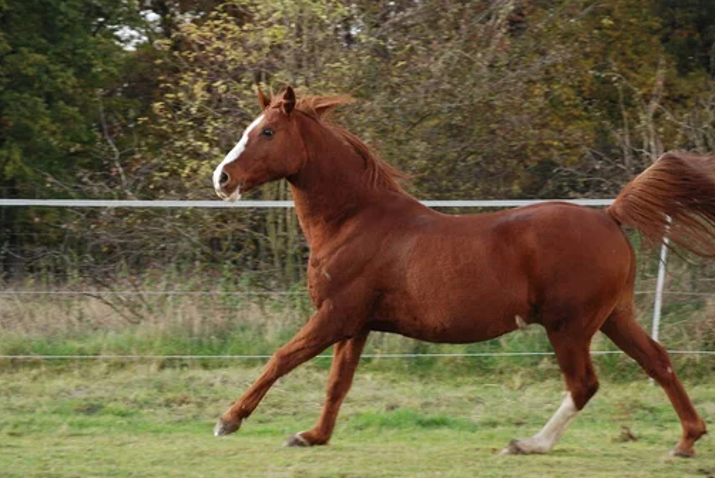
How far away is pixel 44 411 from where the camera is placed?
615 inches

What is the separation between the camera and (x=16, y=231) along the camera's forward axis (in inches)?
761

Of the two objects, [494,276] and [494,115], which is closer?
[494,276]

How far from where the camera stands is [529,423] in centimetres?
1526

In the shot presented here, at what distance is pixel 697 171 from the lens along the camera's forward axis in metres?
13.2

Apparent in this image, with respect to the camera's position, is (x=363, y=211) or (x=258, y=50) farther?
(x=258, y=50)

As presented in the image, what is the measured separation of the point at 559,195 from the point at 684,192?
14.3 meters

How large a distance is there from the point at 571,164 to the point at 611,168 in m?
3.89

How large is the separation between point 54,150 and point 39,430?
26.7m

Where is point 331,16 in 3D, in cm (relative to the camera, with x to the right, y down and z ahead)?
(-27, -232, 2481)

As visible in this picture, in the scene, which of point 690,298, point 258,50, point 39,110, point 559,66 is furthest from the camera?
point 39,110

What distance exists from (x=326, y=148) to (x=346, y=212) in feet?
1.27

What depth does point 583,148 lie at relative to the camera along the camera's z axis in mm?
27754

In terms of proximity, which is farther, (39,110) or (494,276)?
(39,110)

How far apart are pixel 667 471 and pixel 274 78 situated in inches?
502

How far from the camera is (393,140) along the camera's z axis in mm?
24293

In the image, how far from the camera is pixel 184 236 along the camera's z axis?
66.9 feet

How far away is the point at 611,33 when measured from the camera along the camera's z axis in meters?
41.0

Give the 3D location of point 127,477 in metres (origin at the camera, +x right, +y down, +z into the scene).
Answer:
(-1.12, 1.17, 11.66)

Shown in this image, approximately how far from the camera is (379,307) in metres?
13.0

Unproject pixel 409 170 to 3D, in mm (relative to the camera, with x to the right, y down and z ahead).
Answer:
(526, -698, 24090)

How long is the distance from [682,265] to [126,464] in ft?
25.7

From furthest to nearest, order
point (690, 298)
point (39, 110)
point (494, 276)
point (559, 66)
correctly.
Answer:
point (39, 110) → point (559, 66) → point (690, 298) → point (494, 276)
